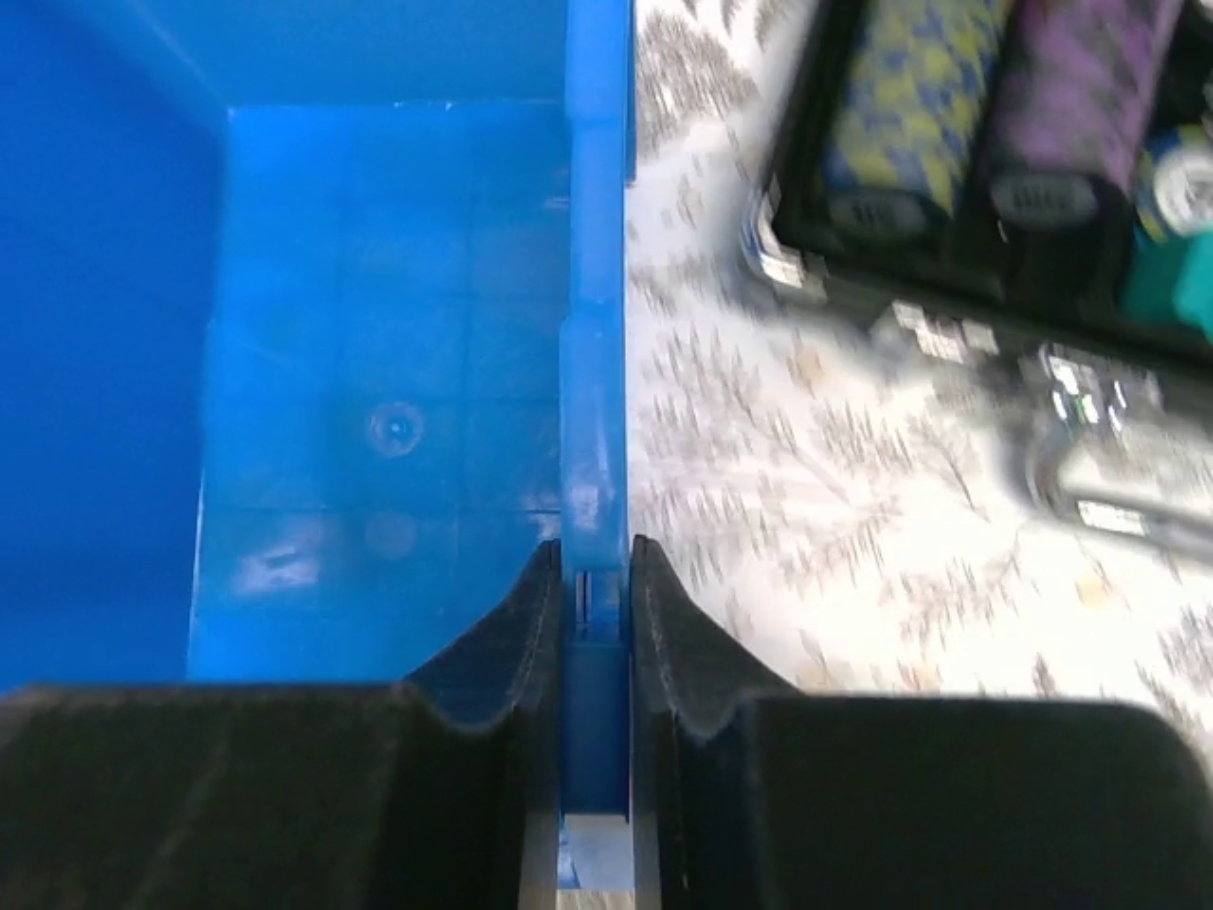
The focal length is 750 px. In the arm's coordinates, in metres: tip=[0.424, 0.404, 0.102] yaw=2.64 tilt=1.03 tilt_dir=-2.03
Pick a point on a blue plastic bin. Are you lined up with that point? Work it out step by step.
Blue plastic bin: at (313, 232)
Going straight down, the gripper lands at: (600, 559)
Gap right in the image ≈ -0.099 m
Gap up in the image ≈ 0.108 m
Image right, in the arm's axes = (cos(yaw), sin(yaw)) = (cos(2.64), sin(2.64)) = (-0.877, 0.481)
Image up, in the arm's axes = (-sin(yaw), cos(yaw)) = (-0.481, -0.877)
Move = gap right × image right + gap up × image up = -0.099 × (-0.877, 0.481) + 0.108 × (-0.481, -0.877) = (0.035, -0.142) m
Target = tip + move = (0.424, 0.404) + (0.035, -0.142) = (0.459, 0.262) m
Distance to move = √(0.035² + (-0.142)²) = 0.146 m
Lined up (within 0.02 m)? 0.146 ≥ 0.02, so no
